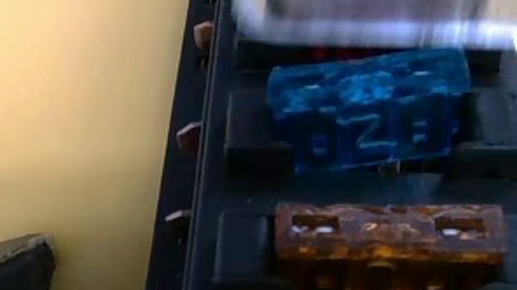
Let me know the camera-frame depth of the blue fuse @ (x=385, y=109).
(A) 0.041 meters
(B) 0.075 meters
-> (B)
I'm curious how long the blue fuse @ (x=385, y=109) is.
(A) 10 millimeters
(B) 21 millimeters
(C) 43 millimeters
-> (B)
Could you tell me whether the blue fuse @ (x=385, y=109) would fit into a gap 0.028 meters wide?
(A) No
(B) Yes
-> (B)
